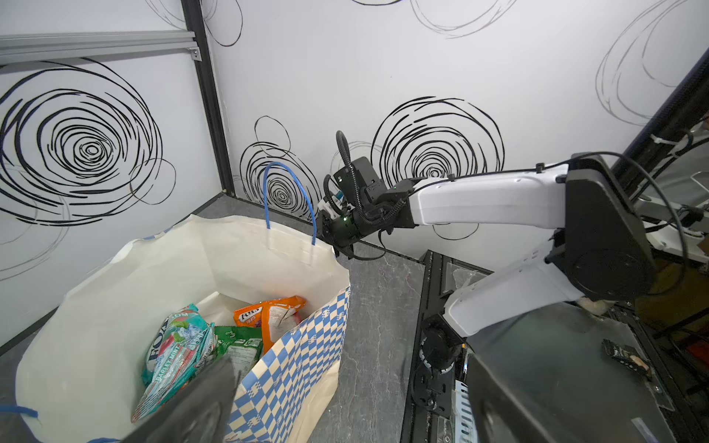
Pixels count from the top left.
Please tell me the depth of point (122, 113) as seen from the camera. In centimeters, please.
55.2 centimeters.
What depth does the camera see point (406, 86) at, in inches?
That's 21.7 inches.
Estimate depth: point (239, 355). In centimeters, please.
38.4 centimeters from the camera.
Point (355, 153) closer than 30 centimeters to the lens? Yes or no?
no
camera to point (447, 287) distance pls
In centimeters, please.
Around 67.3 centimeters.
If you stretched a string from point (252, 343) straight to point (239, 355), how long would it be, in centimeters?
It comes to 2.2 centimeters.
